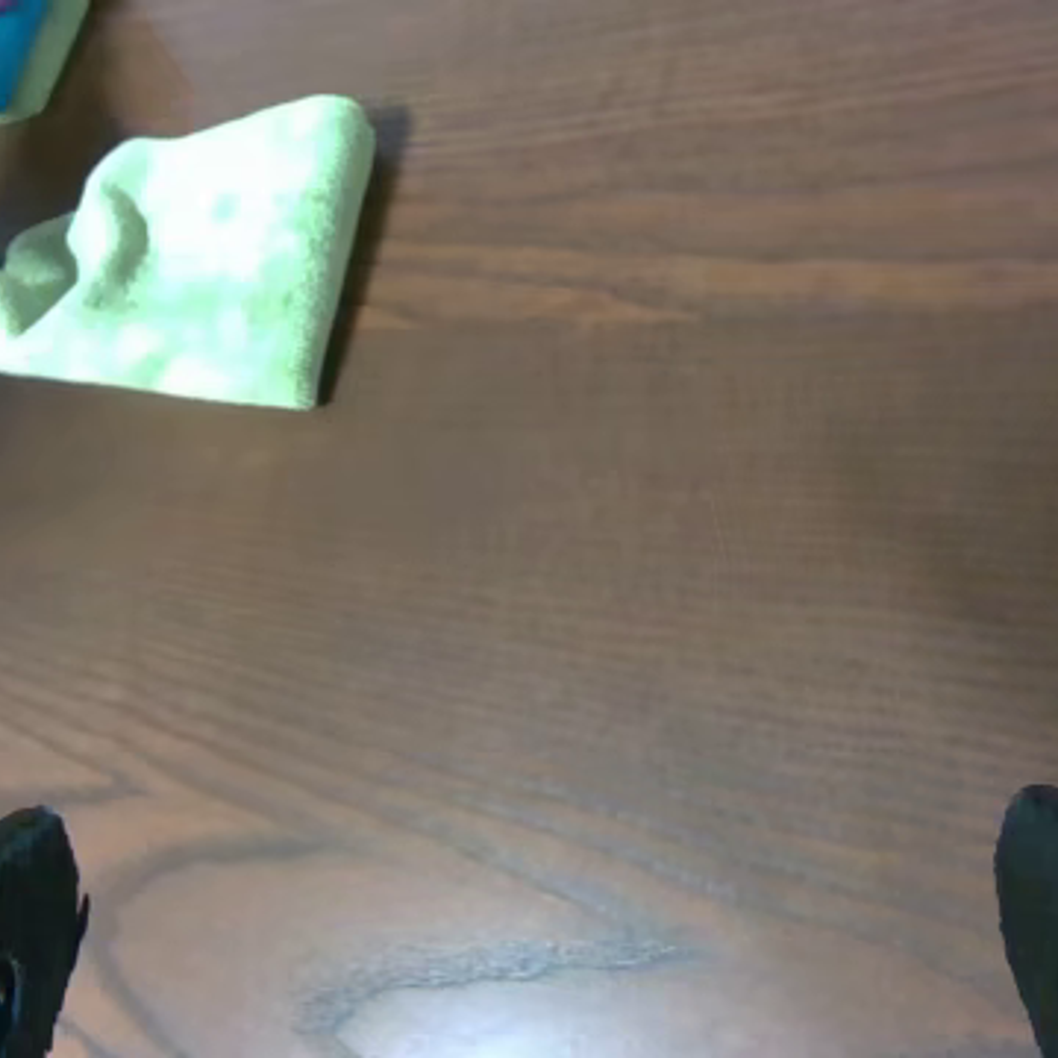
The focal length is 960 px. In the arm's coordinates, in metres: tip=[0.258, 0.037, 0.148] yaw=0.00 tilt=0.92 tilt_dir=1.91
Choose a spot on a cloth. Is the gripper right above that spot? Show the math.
Cloth: pixel (166, 292)
Where the gripper would land: (785, 923)
Offset right in the image ≈ -0.206 m
Offset up in the image ≈ 0.224 m
Image right, in the arm's axes = (cos(yaw), sin(yaw)) = (cos(0.00), sin(0.00)) = (1.000, 0.000)
Image up, in the arm's axes = (-sin(yaw), cos(yaw)) = (0.000, 1.000)
Move = offset right × image right + offset up × image up = -0.206 × (1.000, 0.000) + 0.224 × (0.000, 1.000) = (-0.206, 0.224) m
Target = tip + move = (0.258, 0.037) + (-0.206, 0.224) = (0.052, 0.261) m
Distance to move = √((-0.206)² + 0.224²) = 0.304 m
Lined up (within 0.02 m)? 0.304 ≥ 0.02, so no
